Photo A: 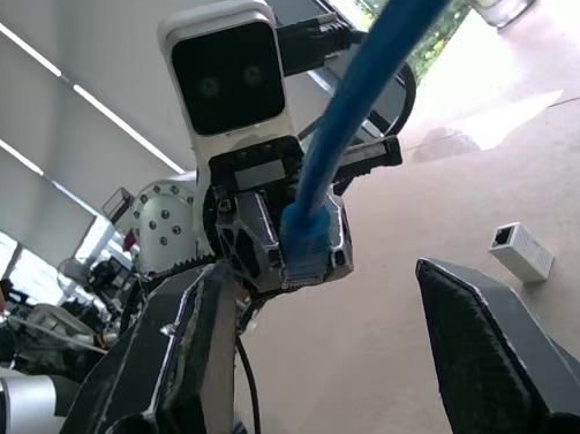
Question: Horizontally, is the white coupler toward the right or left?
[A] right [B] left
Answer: A

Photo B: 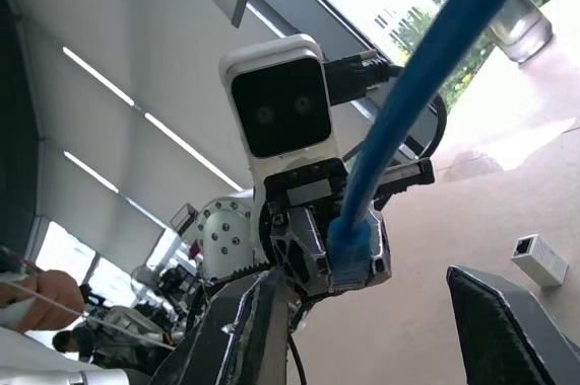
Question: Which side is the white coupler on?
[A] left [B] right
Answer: B

